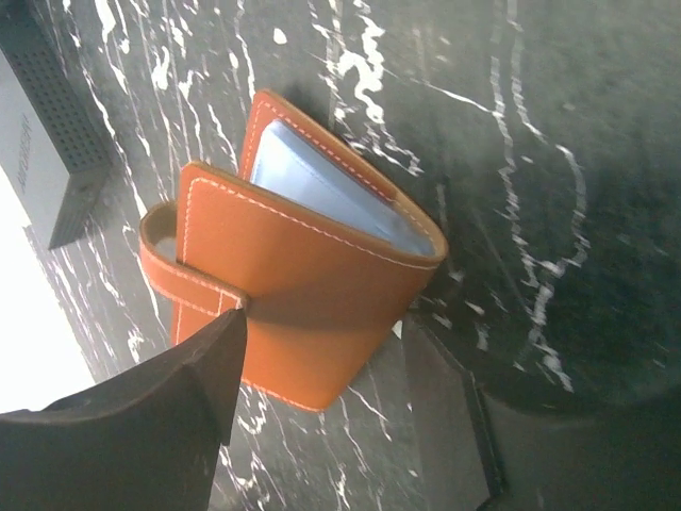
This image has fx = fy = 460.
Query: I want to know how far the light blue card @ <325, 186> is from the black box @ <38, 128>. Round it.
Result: Roughly 23 centimetres.
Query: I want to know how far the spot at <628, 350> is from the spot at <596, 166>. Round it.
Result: Roughly 4 centimetres.
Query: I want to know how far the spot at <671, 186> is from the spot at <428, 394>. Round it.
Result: Roughly 7 centimetres.
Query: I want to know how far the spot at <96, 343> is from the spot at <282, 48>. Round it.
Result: Roughly 49 centimetres.
